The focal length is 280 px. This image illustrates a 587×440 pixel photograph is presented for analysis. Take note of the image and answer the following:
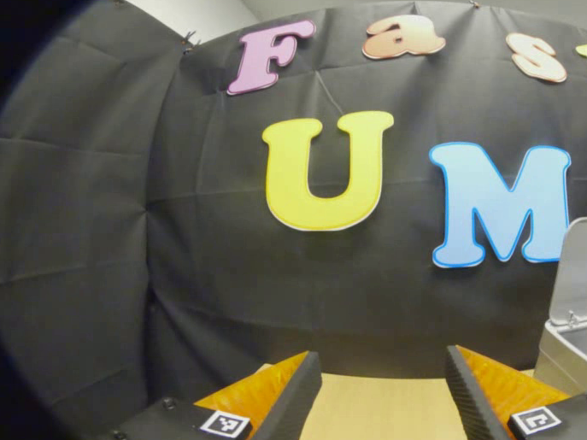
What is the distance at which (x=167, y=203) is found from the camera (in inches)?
39.77

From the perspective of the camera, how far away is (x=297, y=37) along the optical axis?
35.15 inches

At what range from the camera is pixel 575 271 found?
0.752ft

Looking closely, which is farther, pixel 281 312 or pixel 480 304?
pixel 281 312

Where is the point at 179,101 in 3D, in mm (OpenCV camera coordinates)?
(-562, -593, 1069)

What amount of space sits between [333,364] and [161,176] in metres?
1.002

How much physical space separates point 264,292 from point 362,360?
37.1cm

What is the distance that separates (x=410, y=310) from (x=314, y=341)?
11.94 inches

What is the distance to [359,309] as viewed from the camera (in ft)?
2.260

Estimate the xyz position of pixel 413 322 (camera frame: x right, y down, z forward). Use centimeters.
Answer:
(30.2, 31.1, 62.1)

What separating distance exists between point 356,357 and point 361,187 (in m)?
0.549

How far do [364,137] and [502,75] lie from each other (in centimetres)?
55.3

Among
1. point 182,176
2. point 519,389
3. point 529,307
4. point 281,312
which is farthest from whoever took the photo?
point 182,176

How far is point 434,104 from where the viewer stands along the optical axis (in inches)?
26.52

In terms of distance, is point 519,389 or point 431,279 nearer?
point 519,389

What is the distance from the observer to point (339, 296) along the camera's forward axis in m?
0.719

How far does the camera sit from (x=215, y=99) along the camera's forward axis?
38.60 inches

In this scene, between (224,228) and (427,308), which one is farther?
(224,228)

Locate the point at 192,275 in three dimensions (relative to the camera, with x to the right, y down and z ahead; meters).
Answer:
(-0.379, 0.215, 0.936)

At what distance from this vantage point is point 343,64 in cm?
79.7

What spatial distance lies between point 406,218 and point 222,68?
103.0 centimetres

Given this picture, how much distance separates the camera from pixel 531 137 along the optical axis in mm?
548

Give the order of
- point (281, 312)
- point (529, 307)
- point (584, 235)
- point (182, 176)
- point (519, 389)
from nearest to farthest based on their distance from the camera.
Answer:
point (519, 389) < point (584, 235) < point (529, 307) < point (281, 312) < point (182, 176)
